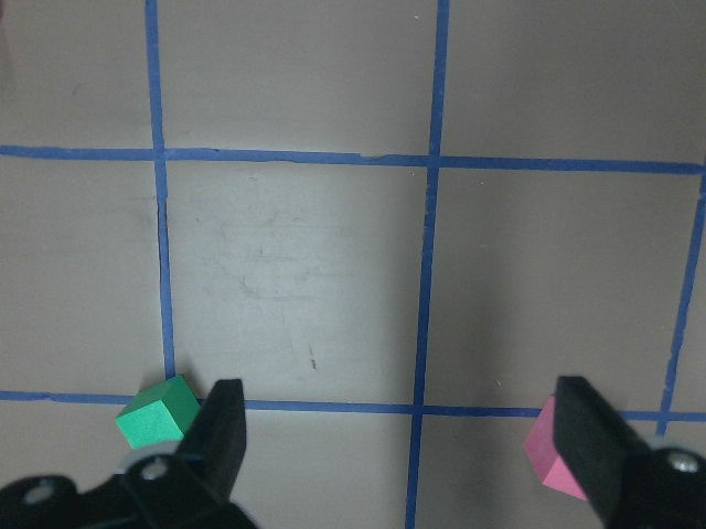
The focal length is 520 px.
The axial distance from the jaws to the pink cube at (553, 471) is 10 inches.
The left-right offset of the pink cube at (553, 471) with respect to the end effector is 6 inches right.
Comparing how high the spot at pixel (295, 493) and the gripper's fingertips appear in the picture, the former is lower.
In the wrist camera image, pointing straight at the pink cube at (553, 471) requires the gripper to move down.
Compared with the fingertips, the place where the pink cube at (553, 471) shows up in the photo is lower.
